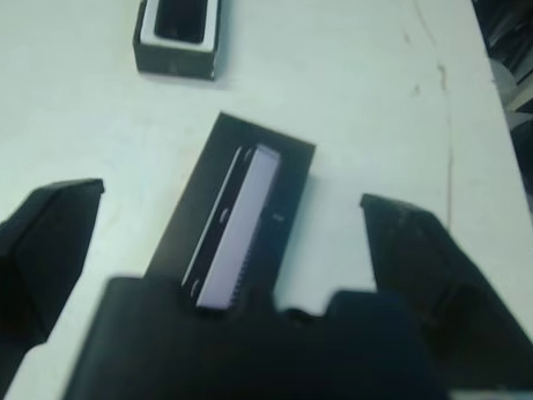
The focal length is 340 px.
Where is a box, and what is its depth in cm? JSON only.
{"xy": [177, 26], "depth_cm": 21.3}
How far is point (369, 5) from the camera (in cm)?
26.3
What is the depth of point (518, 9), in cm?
101.6
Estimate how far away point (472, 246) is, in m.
0.191
